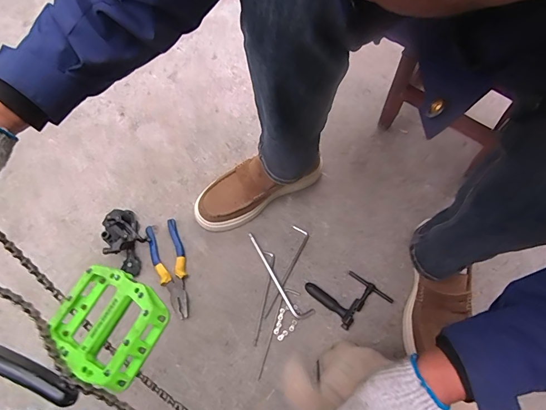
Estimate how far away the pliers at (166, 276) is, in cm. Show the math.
Opposite edges: (152, 226), (180, 318)
True size parallel to the image plane ≈ 18.5 cm
Apparent size = √((180 - 152)² + (318 - 226)²) = 96 px
Focal length ≈ 360 px
Distance from the camera = focal length × true size / apparent size = 360 × 18.5 / 96 = 69.4 cm
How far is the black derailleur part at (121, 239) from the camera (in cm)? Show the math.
Opposite edges: (128, 209), (128, 273)
True size parallel to the image plane ≈ 12.4 cm
Apparent size = 273 - 209 = 64 px
Distance from the camera = focal length × true size / apparent size = 360 × 12.4 / 64 = 69.8 cm
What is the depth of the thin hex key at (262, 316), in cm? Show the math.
Opposite edges: (267, 251), (256, 346)
True size parallel to the image plane ≈ 18.0 cm
Apparent size = √((267 - 256)² + (346 - 251)²) = 96 px
Distance from the camera = focal length × true size / apparent size = 360 × 18.0 / 96 = 67.5 cm
